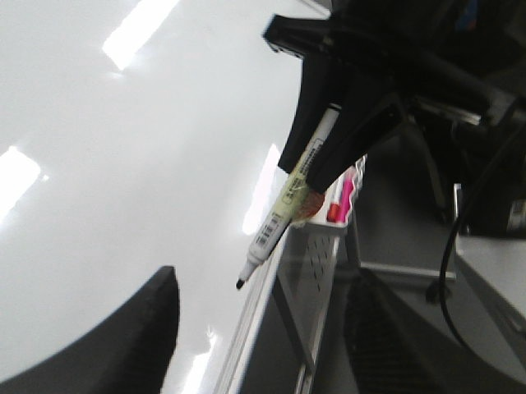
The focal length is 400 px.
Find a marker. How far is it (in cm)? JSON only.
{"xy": [294, 190], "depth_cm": 22.7}
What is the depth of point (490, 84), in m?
0.194
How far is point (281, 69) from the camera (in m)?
0.568
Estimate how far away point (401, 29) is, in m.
0.201
